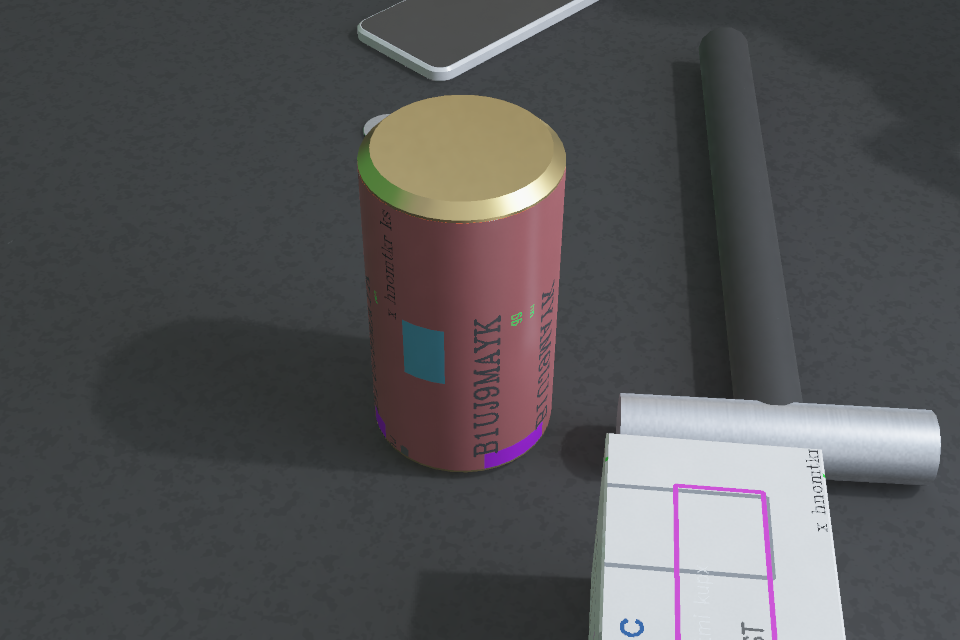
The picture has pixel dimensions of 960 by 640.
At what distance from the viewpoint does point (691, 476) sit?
0.372 m

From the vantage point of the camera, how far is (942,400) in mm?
495

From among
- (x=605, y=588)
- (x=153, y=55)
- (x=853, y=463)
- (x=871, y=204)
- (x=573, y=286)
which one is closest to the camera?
(x=605, y=588)

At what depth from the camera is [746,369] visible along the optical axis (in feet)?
1.561

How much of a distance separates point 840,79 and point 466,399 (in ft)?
1.083

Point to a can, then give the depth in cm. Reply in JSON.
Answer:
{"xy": [462, 277], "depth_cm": 40.0}

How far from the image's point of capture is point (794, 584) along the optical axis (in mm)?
344

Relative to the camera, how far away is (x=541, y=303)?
425 mm

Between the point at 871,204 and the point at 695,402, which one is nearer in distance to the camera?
the point at 695,402

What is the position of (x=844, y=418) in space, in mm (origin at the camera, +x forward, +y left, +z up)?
(452, -127, -34)

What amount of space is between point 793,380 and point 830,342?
0.185ft

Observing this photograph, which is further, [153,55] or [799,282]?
[153,55]

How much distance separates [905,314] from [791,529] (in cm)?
20.3

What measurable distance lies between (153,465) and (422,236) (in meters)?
0.149

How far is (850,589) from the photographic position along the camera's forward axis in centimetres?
43.1

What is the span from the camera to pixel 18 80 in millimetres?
658

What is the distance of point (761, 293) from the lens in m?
0.502

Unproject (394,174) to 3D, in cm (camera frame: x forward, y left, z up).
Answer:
(39.5, 2.6, 4.4)
